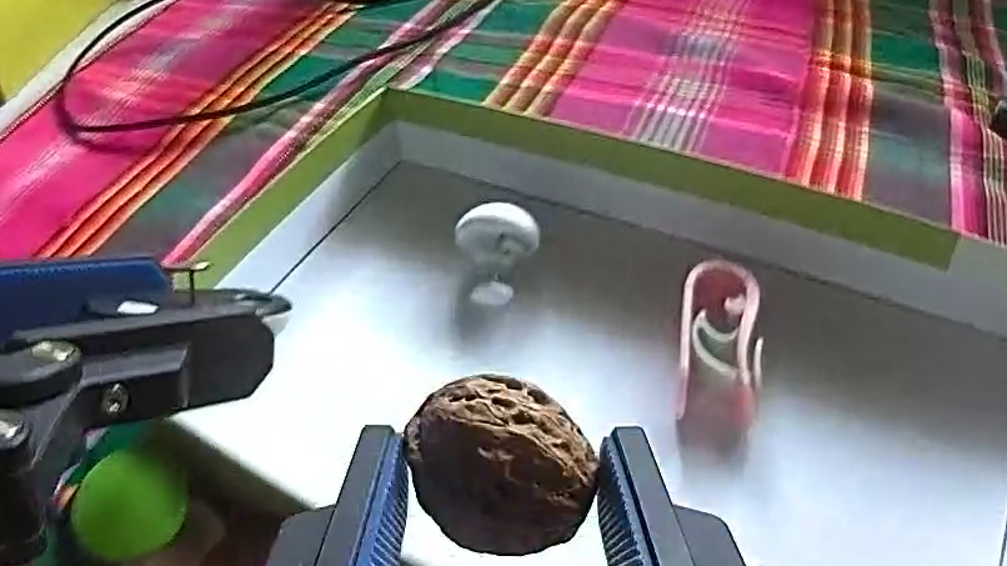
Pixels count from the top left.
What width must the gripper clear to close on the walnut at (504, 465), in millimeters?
It measures about 32 mm.
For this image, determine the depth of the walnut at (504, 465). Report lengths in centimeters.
11.1 cm or so.
